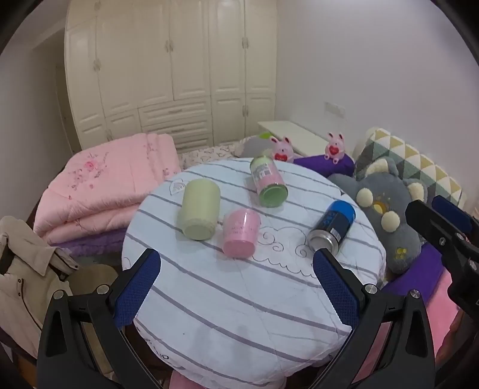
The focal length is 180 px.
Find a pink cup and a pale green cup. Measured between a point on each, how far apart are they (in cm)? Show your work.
Pink cup: pixel (242, 224), depth ≈ 30.0 cm
Pale green cup: pixel (200, 209), depth ≈ 32.6 cm
Offset across the image ≈ 7.7 cm
Depth offset = 32.6 − 30.0 = 2.6 cm
Straight-line distance = √(offset across the image² + depth offset²) = √(7.7² + 2.6²) = 8.1 cm
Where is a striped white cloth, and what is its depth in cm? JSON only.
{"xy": [230, 323], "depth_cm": 21.5}
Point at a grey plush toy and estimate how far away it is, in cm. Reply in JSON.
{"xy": [381, 193], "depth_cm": 65.3}
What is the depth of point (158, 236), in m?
0.345
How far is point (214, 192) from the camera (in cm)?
36.7
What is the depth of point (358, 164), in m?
0.887
